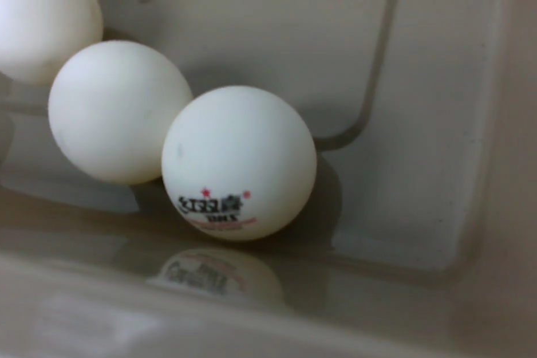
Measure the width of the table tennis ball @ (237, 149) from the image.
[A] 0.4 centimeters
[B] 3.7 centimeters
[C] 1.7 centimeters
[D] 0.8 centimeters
B

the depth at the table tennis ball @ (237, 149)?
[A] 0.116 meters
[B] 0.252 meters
A

